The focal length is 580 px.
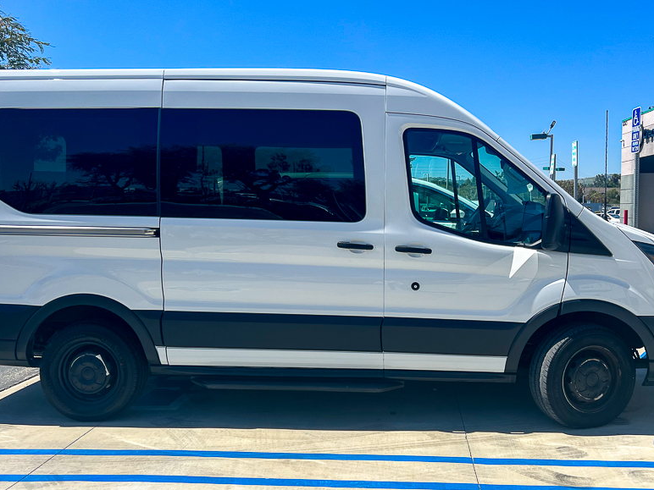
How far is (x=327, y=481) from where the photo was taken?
3.53 metres

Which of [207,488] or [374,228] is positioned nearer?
[207,488]

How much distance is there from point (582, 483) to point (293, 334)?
6.86ft

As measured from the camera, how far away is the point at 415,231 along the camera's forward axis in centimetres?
406

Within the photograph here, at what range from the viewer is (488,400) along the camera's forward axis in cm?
489

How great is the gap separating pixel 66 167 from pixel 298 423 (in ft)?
8.43

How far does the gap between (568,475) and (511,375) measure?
0.83 meters

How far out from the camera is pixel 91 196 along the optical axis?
4.27 metres

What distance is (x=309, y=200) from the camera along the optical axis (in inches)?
163

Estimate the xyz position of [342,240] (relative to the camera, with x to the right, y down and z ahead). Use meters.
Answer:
(0.11, -0.03, 4.07)

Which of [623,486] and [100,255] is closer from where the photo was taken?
[623,486]

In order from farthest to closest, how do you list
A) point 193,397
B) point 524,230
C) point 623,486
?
point 193,397, point 524,230, point 623,486

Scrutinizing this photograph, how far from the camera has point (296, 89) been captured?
4.18 meters

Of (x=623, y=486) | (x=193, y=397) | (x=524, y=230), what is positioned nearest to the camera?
(x=623, y=486)

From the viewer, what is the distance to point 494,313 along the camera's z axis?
411cm

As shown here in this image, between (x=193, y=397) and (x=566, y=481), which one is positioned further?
(x=193, y=397)

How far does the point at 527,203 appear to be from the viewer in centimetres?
407

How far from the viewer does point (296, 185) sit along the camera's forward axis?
13.6 feet

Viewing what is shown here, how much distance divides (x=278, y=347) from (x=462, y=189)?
175cm

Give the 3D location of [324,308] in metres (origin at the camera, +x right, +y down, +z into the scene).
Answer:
(-0.01, 0.45, 4.16)

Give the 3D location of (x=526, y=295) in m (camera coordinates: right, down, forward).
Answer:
(1.43, 0.36, 4.08)

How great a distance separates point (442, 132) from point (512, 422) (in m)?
2.27

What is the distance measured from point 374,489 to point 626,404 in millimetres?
2103
